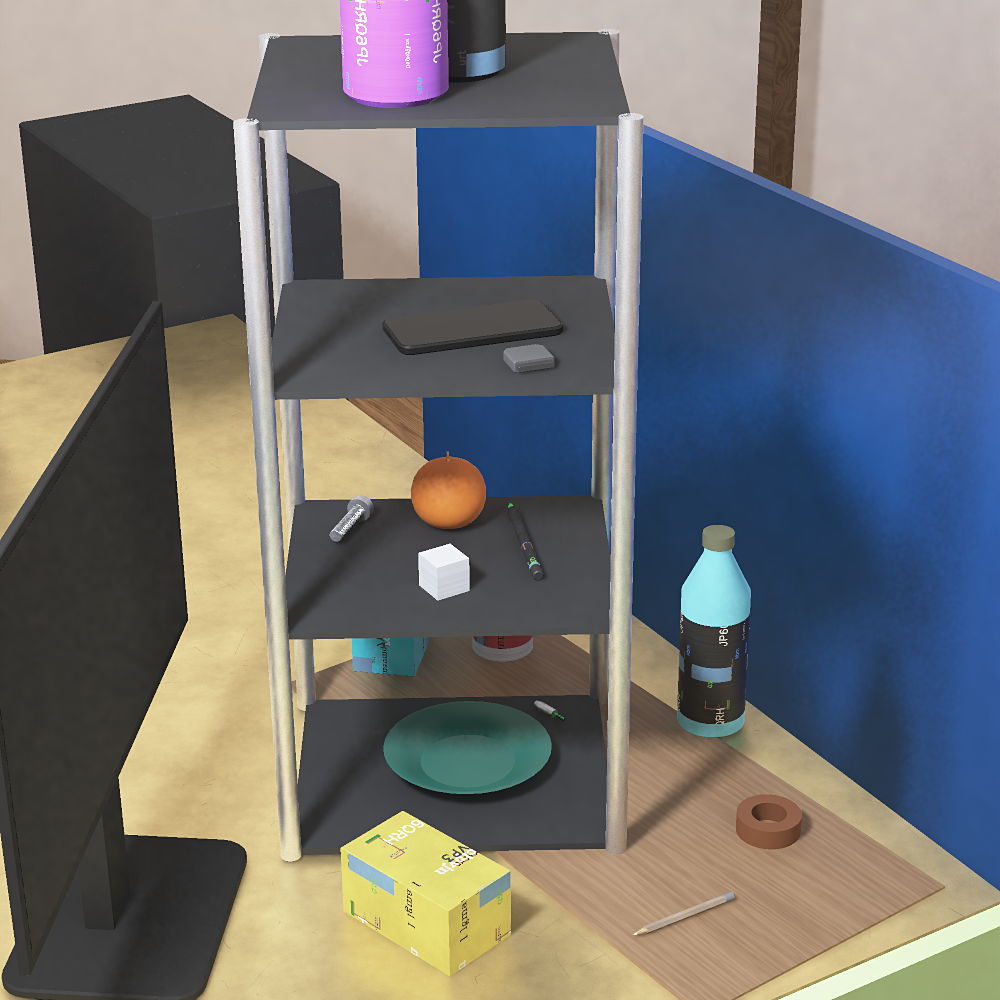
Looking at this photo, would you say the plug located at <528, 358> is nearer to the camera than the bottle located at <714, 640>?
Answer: yes
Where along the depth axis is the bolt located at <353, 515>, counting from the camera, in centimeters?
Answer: 199 cm
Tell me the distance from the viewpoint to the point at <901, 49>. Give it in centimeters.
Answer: 429 cm
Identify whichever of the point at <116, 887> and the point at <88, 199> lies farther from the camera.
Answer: the point at <88, 199>
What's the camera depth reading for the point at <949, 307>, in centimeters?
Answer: 223 cm
